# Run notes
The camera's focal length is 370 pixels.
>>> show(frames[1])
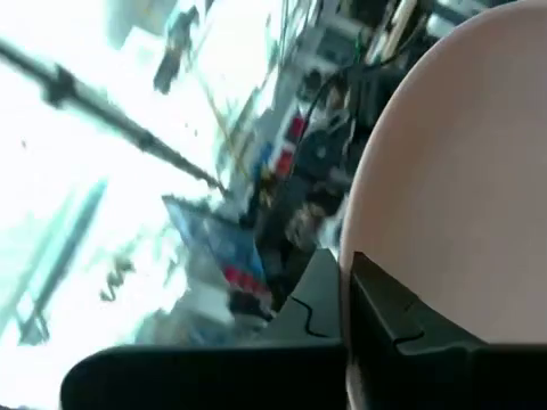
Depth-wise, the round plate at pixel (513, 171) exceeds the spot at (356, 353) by 44 mm.
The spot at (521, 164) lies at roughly 131 mm from the camera.
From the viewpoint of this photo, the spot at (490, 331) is 132 mm away.
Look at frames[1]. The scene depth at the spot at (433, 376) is 46 mm.
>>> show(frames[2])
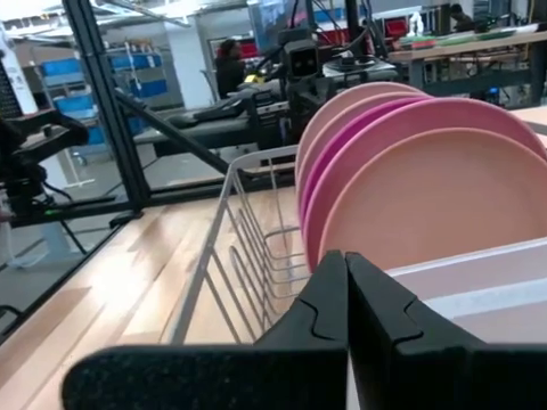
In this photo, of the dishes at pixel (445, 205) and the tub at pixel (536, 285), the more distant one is the dishes.
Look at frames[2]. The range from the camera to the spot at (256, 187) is 762 mm.
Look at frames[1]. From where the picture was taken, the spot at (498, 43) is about 113 mm away.
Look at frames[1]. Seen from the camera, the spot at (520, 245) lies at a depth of 133 mm.
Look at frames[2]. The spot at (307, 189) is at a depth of 286 mm.
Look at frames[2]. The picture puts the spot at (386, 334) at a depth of 62 mm.
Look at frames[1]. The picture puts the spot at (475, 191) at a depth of 129 mm.
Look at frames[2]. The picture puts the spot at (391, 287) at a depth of 78 mm.
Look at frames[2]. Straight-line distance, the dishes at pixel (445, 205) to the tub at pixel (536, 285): 101 mm.
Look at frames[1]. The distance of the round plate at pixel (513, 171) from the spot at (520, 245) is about 29 mm.
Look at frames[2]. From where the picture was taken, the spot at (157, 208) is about 792 mm away.
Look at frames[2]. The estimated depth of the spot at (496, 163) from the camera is 246 mm.
